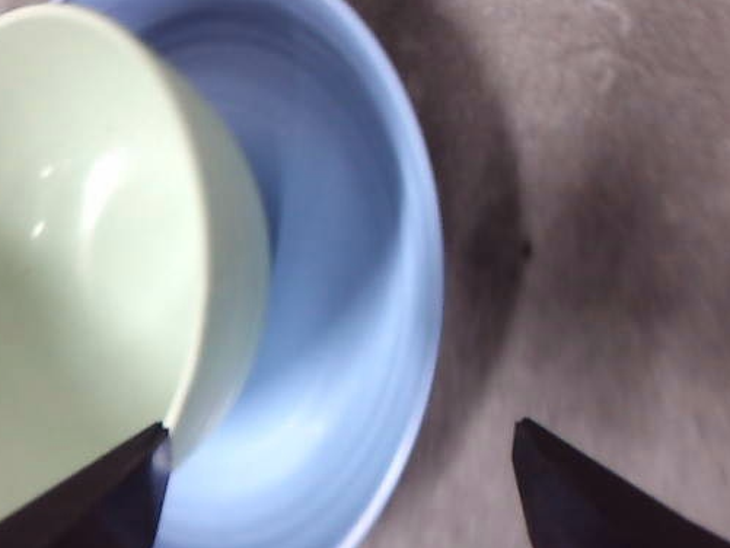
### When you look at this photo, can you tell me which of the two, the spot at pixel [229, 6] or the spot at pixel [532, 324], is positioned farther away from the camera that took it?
the spot at pixel [229, 6]

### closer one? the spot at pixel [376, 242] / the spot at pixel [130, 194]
the spot at pixel [376, 242]

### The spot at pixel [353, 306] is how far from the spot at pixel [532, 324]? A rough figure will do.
50 mm

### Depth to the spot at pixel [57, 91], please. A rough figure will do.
197 mm

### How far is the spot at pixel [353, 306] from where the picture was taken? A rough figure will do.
189 mm

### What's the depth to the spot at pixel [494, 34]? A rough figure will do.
180 mm

